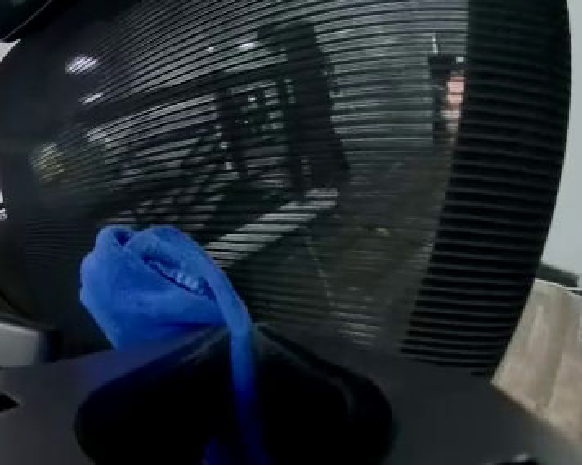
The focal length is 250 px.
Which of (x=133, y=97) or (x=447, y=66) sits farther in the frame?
(x=133, y=97)

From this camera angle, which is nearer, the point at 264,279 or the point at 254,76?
the point at 254,76

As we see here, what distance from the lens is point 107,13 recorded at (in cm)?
10.6

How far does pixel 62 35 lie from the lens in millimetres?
115

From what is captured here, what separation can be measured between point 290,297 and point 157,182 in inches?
4.16

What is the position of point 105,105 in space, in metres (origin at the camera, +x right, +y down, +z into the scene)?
(-0.127, -0.088, 0.128)

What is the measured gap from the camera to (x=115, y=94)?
123mm

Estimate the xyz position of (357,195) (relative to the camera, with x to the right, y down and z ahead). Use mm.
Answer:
(31, -17, 114)

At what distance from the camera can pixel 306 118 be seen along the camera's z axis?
0.356ft

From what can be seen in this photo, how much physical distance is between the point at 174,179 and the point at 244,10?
102 mm

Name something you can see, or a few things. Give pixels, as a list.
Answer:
- bright blue microfibre cloth (151, 280)

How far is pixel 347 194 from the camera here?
11.5 cm

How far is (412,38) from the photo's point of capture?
0.290 feet

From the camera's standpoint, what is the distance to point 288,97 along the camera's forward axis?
0.351 ft

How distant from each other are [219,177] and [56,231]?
0.197 meters

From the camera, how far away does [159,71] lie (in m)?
0.115

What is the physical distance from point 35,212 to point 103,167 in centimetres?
14.2
